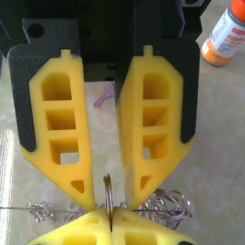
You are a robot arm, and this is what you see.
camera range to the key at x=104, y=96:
33 cm.
